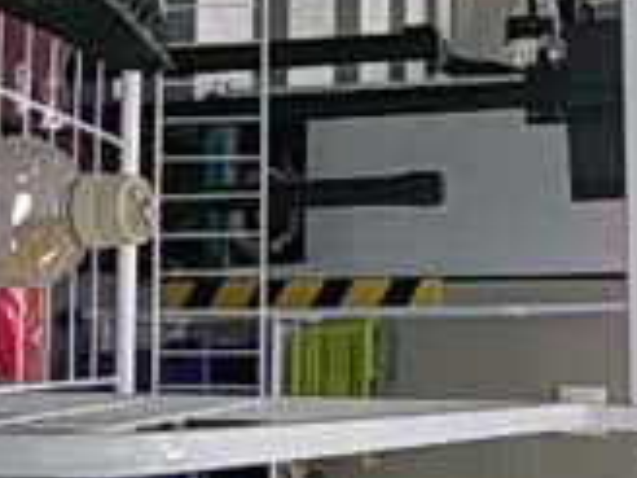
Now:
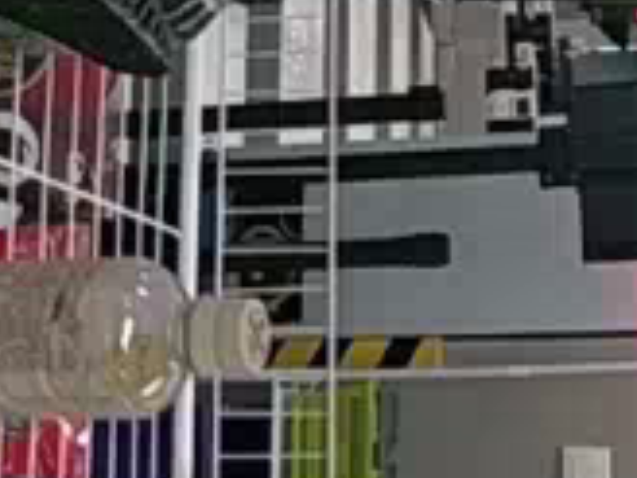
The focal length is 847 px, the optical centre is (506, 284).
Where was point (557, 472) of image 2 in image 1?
hidden
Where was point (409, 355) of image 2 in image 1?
[409, 295]
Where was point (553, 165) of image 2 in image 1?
[541, 102]
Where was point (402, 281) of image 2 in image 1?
[399, 220]
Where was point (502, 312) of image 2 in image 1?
[502, 254]
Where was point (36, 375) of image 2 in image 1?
out of view
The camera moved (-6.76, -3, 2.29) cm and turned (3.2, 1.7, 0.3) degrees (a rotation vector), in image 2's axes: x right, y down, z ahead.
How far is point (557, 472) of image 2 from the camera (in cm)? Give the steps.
In image 1: hidden, so can't triangulate
Depth by eye ≈ 212.2 cm
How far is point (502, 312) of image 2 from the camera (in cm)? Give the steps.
In image 1: (502, 254)
Lens distortion: small
Corrected for the turn = (502, 254) rotated by (-3.2, -1.7, -0.3) degrees = (477, 301)
Disparity in x = 477 − 502 = -25 px
Pixels from centre = 477 − 506 = -29 px
Depth = (focal length × move right − pixels from centre × move ahead) ÷ disparity = (847 × (-6.76) − (-29) × 2.29) ÷ (-25) = (-5725.72 − (-66.41)) ÷ (-25) = -5659.31 ÷ (-25) = 226.4 cm
